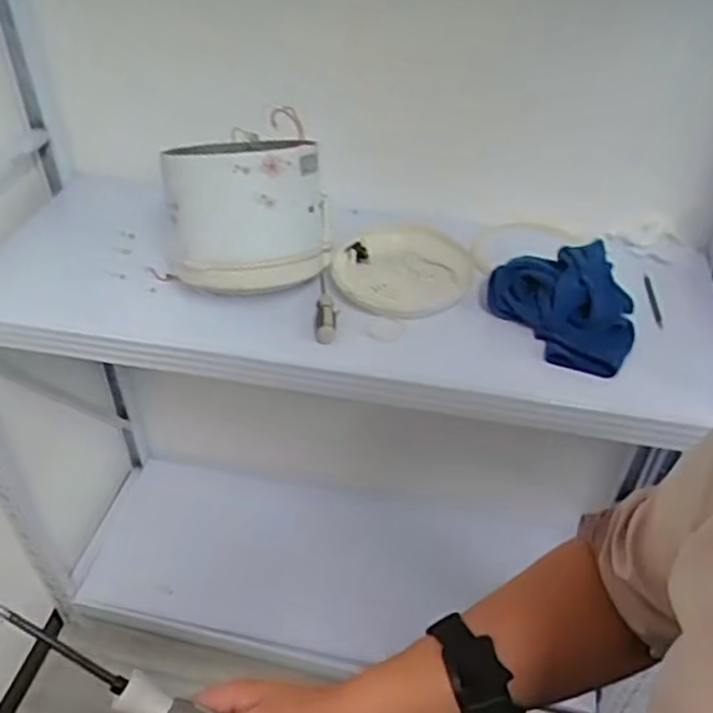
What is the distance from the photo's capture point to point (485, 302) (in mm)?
1012

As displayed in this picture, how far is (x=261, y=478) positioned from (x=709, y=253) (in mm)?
1234

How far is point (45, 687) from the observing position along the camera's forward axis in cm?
158.9

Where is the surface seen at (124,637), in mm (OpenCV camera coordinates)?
(-564, 682, 1706)

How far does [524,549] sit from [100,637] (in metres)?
1.205

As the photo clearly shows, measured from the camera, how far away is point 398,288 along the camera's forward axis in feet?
3.467

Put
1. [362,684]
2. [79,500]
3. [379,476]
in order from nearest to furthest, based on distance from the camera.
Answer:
[362,684]
[79,500]
[379,476]

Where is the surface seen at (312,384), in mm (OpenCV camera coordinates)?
(-59, 38, 941)

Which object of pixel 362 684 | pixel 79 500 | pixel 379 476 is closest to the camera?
pixel 362 684

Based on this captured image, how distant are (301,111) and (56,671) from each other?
137.1cm

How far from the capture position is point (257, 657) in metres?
1.600

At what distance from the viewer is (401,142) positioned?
1.072 metres

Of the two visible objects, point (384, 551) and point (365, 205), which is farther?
point (384, 551)

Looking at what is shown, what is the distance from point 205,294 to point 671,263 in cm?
74.2

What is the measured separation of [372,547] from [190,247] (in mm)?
1284

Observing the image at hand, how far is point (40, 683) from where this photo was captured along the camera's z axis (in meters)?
1.584

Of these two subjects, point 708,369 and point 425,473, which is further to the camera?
point 425,473

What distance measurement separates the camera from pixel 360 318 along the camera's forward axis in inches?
39.30

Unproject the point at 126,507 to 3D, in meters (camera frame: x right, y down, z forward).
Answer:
(-0.616, 0.405, 1.883)

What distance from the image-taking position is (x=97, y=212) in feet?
4.236

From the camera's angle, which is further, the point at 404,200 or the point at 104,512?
the point at 104,512

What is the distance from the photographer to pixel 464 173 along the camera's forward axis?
1.237 meters

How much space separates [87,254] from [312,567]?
4.046 ft
